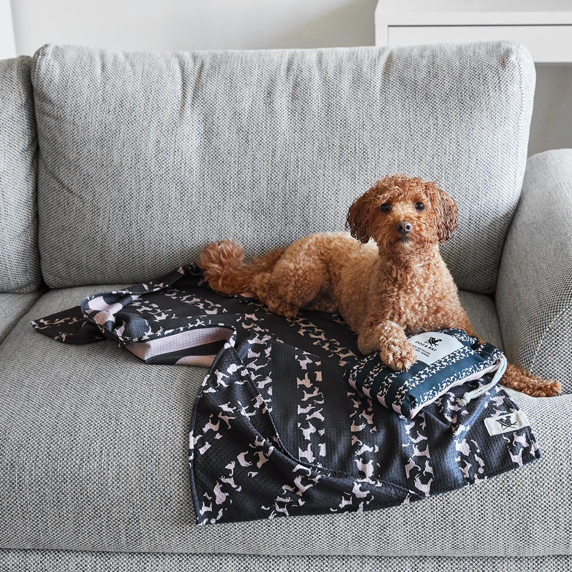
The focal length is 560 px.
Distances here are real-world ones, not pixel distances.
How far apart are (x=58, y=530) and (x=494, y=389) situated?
0.86 m

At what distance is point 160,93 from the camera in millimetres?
1560

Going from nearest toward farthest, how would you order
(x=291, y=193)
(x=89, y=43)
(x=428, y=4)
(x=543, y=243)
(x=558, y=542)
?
1. (x=558, y=542)
2. (x=543, y=243)
3. (x=291, y=193)
4. (x=428, y=4)
5. (x=89, y=43)

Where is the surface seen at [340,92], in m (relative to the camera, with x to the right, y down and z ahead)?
(0.15, -0.52, 1.52)

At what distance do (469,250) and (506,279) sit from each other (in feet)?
0.45

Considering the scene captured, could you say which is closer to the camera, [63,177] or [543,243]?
[543,243]

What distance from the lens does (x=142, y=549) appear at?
105 centimetres

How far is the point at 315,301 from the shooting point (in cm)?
148

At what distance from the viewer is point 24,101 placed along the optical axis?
159cm

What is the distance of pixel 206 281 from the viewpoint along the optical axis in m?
1.52

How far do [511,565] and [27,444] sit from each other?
917 mm

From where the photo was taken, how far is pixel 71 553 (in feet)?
3.54

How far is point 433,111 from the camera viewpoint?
1.47 m

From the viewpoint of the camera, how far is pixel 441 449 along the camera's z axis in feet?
3.18

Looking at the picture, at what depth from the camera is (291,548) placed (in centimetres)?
102

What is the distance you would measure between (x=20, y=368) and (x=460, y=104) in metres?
1.24

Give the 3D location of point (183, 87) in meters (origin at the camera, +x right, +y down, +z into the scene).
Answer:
(-0.29, -0.56, 1.57)

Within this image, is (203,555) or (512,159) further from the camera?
(512,159)

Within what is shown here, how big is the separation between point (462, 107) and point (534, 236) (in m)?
0.39

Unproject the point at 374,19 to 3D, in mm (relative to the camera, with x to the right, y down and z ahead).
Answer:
(349, -1050, 2212)

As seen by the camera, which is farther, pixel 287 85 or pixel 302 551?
pixel 287 85

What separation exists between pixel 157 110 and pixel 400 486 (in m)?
1.15

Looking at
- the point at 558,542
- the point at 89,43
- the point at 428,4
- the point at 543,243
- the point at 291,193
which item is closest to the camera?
the point at 558,542
